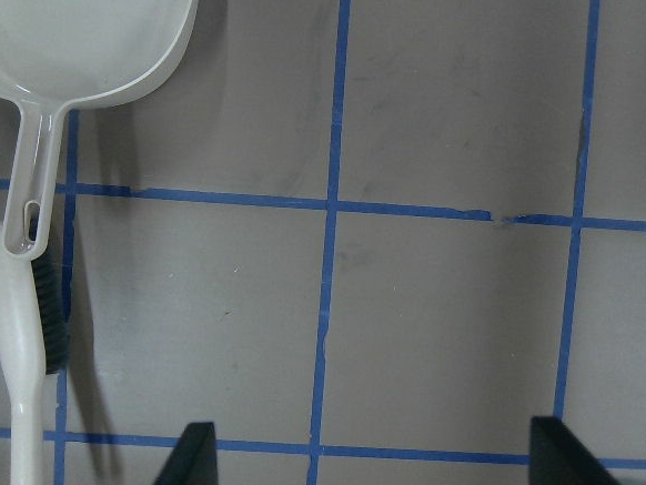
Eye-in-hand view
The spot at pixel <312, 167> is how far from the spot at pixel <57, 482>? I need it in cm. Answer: 39.3
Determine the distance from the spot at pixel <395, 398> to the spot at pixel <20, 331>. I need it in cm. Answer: 33.9
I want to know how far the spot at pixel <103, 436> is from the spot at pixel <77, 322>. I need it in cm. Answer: 11.4
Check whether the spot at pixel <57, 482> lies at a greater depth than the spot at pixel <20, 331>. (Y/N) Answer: Y
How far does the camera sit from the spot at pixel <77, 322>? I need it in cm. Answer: 49.1
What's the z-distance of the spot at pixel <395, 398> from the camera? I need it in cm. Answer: 50.0
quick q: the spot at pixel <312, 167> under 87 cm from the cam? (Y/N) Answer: Y
